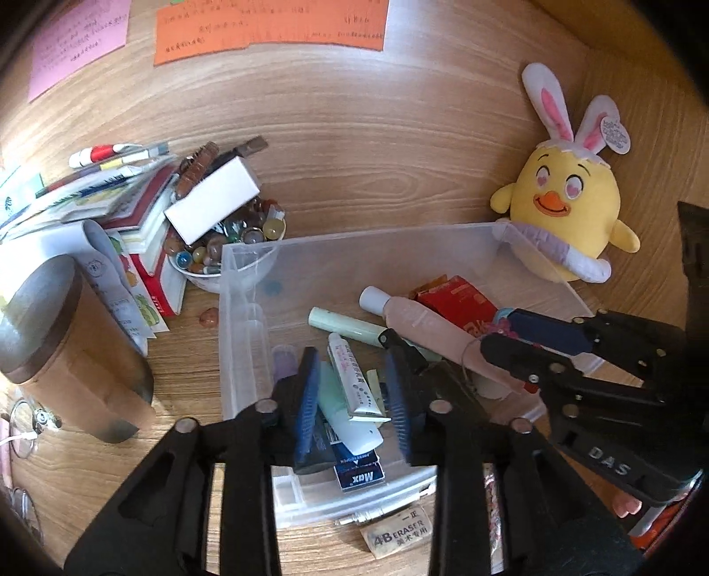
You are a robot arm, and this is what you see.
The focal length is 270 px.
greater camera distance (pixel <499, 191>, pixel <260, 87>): Pixel <499, 191>
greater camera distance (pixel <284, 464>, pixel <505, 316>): Pixel <505, 316>
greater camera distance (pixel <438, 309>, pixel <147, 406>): Pixel <438, 309>
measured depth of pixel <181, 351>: 190 millimeters
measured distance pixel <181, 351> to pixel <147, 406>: 90 millimeters
